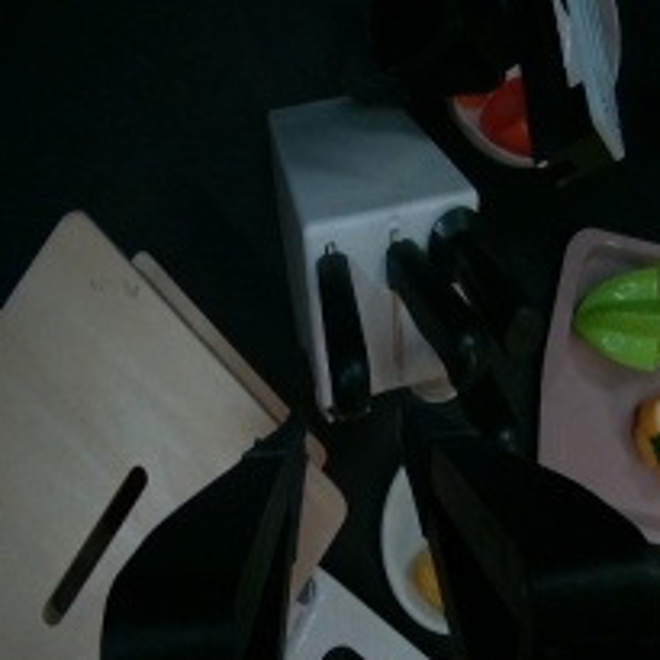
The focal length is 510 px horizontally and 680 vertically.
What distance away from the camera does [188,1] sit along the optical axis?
0.316 m

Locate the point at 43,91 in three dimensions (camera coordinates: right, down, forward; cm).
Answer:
(-17.2, -10.8, 30.9)

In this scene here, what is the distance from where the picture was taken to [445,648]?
1.053ft

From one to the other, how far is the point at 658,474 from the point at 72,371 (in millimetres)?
360

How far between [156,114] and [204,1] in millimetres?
60

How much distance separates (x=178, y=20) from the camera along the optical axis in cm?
31.6

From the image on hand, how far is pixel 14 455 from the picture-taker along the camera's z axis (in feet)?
0.649

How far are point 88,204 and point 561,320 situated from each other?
304 mm

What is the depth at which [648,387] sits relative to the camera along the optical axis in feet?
1.109

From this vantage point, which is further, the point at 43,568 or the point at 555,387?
the point at 555,387

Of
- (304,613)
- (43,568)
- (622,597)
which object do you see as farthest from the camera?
(304,613)

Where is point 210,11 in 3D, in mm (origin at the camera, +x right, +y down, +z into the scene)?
(-73, -148, 317)

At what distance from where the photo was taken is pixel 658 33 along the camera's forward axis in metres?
0.341

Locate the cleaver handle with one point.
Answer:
(342,317)

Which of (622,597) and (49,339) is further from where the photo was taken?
(49,339)

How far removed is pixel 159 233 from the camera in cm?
31.5

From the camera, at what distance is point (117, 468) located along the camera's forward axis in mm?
202

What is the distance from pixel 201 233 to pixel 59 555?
0.164 metres
